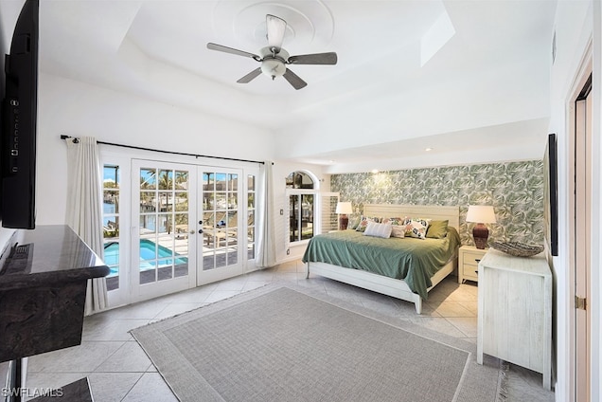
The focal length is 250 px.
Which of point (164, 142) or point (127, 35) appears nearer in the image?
point (127, 35)

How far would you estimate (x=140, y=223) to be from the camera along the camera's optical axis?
344cm

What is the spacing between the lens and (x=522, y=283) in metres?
2.05

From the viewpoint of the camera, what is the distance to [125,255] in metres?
3.30

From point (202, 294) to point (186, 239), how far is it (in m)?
0.85

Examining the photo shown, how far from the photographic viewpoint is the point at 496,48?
216 cm

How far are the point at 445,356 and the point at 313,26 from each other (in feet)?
10.5

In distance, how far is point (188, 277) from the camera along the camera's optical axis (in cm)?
389

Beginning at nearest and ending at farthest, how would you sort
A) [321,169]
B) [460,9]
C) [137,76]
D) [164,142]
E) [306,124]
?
[460,9] < [137,76] < [164,142] < [306,124] < [321,169]

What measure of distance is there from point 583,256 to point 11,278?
2.31 m

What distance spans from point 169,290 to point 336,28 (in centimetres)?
389

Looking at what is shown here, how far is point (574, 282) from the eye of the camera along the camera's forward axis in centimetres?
137

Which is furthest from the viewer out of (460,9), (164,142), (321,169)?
(321,169)

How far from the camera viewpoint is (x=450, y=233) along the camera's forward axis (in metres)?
4.23

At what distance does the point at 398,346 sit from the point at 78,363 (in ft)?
9.39

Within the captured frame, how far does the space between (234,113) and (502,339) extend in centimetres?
416

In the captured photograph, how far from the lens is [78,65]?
2.56 metres

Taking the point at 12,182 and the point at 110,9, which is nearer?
the point at 12,182

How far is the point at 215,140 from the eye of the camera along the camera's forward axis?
4.17 meters

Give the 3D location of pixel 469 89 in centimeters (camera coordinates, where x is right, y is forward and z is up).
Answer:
(177, 269, 118)

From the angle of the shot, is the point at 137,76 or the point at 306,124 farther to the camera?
the point at 306,124

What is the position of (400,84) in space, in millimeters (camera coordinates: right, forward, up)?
(1166, 2977, 1356)

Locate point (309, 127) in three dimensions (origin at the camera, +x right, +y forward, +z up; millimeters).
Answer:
(154, 4408, 1271)
